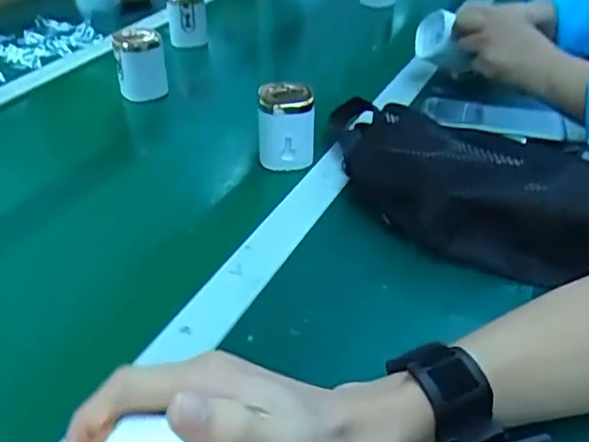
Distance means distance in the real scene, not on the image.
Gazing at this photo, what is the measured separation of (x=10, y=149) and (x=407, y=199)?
0.488 m

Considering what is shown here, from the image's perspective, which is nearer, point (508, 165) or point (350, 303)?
point (350, 303)

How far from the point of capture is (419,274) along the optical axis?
18.48 inches

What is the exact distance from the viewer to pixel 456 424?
320 mm

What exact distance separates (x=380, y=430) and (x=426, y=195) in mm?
243

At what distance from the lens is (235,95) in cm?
91.2

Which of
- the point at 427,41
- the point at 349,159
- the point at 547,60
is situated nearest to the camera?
the point at 349,159

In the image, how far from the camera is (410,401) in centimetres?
31.1

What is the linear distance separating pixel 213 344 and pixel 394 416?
162 millimetres

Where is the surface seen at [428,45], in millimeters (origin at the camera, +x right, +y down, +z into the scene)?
(154, -201, 705)

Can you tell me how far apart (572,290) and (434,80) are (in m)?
0.444

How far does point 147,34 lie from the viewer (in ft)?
2.437

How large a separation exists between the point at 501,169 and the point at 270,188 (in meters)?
0.242

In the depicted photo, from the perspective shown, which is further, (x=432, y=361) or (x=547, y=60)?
(x=547, y=60)

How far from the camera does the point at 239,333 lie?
427 millimetres

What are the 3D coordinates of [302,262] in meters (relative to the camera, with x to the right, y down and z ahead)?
(0.006, 0.032, 0.472)

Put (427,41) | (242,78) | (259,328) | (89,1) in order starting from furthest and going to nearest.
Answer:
(89,1) → (242,78) → (427,41) → (259,328)

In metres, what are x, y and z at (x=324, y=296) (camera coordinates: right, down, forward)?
(0.022, 0.057, 0.458)

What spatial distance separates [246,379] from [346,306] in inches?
7.43

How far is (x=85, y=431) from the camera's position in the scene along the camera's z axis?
27.7 cm

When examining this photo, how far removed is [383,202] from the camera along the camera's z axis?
1.708 feet

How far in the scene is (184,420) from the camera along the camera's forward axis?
228 mm

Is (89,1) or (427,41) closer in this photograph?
(427,41)
